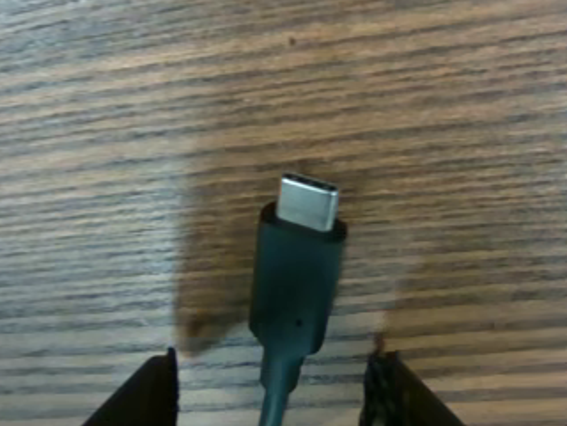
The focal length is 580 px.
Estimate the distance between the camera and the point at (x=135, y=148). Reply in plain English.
8.3 centimeters or so.
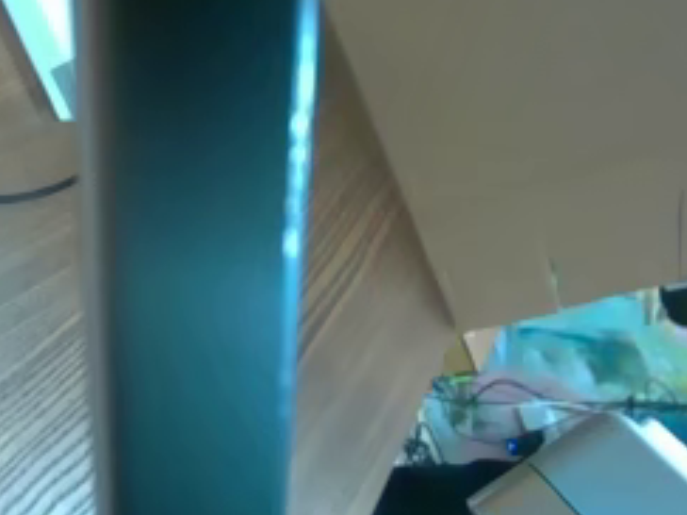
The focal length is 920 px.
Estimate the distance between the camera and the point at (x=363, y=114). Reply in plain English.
88.2 centimeters or so.
